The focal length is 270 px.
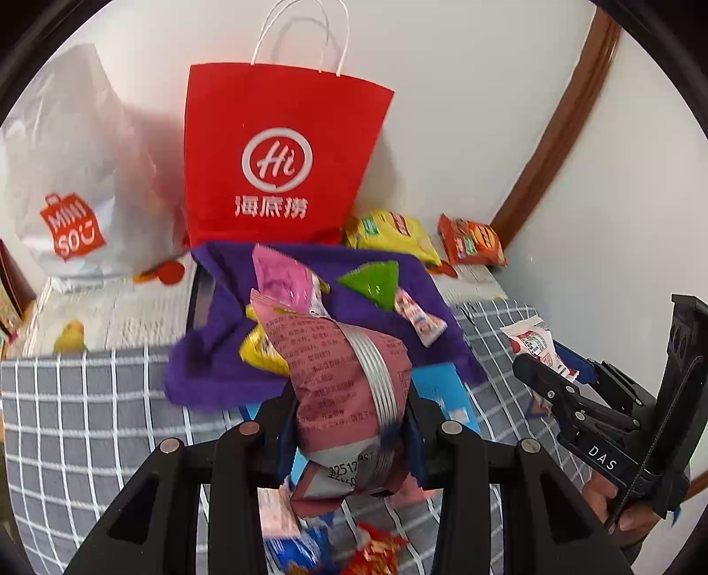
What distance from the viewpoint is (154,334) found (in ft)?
0.847

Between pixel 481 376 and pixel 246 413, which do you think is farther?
pixel 481 376

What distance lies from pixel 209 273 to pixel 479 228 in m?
0.572

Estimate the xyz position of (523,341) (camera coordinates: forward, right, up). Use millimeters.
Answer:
(160, 121, -23)

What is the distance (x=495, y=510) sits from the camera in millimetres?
221

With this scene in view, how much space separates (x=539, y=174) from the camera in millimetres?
476

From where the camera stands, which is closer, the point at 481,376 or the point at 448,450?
the point at 448,450

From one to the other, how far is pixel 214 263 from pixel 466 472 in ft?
1.092

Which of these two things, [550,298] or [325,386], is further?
[550,298]

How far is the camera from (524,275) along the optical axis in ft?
1.965

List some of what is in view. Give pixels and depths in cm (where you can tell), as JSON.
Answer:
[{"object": "white plastic bag", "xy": [75, 177]}, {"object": "small candy packet", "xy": [421, 319], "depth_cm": 35.0}, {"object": "green triangular packet", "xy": [374, 281], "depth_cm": 36.7}, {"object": "dark pink snack packet", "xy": [341, 376], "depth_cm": 9.1}, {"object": "red paper bag", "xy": [283, 155], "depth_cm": 27.7}, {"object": "yellow packet", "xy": [261, 354], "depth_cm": 25.5}]

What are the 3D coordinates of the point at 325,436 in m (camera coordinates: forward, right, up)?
(0.085, -0.008, -0.044)

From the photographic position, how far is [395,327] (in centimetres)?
36.3

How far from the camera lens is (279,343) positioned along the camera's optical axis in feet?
0.327

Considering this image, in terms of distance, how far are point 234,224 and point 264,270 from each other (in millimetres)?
94

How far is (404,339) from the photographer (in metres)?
0.352

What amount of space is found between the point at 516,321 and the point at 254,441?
0.548m

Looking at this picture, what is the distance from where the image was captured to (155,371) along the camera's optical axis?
0.226m
